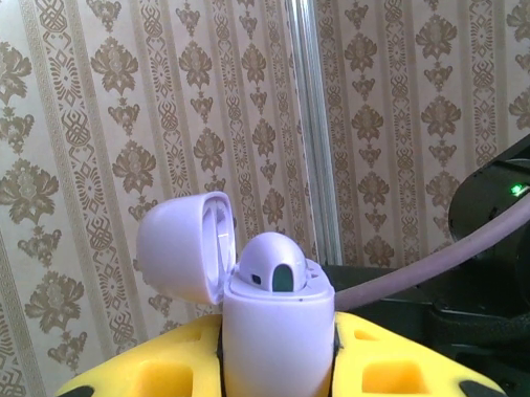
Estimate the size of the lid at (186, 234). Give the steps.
Actual size ~ 1.8 cm
Edges: (186, 197), (186, 300)
Size in the image = 300 - 197 = 103 px
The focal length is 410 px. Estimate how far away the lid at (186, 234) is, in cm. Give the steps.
Distance = focal length * actual size / size in the image = 410 * 1.8 / 103 = 7.2 cm
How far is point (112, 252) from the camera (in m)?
0.540
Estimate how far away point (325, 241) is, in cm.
91.4
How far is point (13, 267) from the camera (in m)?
0.449
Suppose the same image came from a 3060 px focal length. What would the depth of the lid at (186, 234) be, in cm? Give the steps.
Distance = focal length * actual size / size in the image = 3060 * 1.8 / 103 = 53.5 cm
